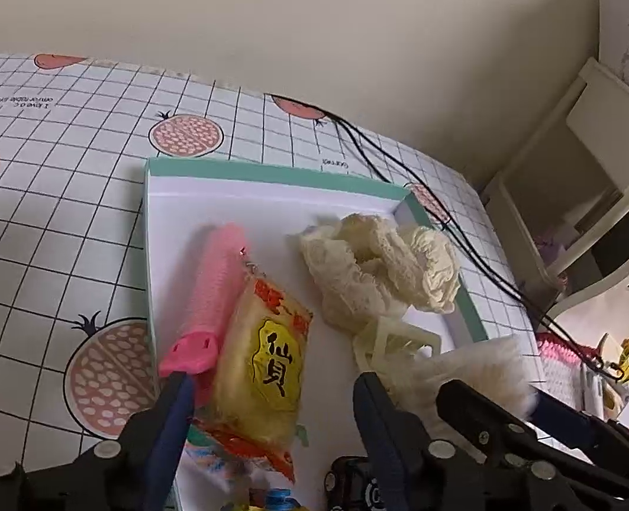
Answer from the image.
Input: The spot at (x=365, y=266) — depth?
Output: 23.6 cm
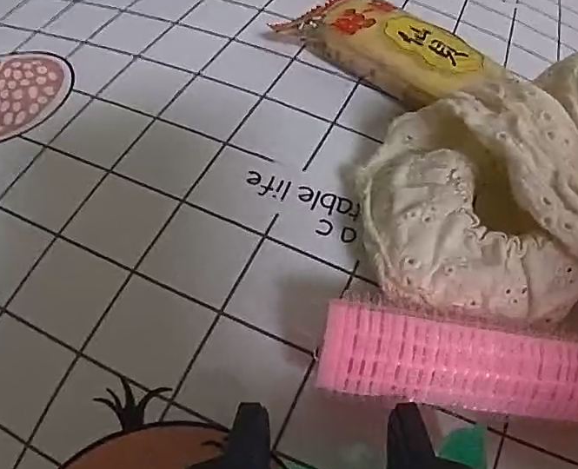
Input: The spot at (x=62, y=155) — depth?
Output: 17.4 cm
